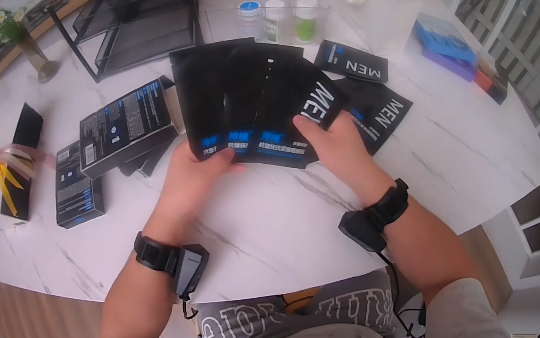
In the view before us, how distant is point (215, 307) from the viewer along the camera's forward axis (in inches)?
20.53

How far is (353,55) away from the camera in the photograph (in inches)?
19.78

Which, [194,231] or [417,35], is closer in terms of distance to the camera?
[194,231]

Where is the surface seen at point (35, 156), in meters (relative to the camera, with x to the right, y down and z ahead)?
(-0.595, -0.027, 0.421)

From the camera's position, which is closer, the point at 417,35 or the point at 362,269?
the point at 362,269

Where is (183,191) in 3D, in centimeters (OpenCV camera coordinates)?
(-10.4, 2.7, 28.8)

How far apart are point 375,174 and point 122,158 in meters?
0.358

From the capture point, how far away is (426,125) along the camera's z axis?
432mm

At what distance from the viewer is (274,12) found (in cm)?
43.9

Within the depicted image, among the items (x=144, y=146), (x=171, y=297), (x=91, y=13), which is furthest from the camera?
(x=91, y=13)

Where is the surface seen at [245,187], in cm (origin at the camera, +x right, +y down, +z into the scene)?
(-3.7, 2.8, 38.3)

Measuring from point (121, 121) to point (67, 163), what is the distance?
0.637 ft

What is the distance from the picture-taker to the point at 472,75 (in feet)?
1.591

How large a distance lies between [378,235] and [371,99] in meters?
0.272

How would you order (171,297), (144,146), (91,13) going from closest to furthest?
(171,297), (144,146), (91,13)

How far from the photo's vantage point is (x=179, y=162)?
0.294m

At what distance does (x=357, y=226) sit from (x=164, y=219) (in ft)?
0.798

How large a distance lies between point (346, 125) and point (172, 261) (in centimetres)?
28.0

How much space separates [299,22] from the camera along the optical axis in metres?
0.458

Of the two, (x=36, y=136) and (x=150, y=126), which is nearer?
(x=150, y=126)

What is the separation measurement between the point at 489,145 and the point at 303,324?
60.5 centimetres

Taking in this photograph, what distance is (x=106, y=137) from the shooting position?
0.321 metres

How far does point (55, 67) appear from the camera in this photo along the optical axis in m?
0.543
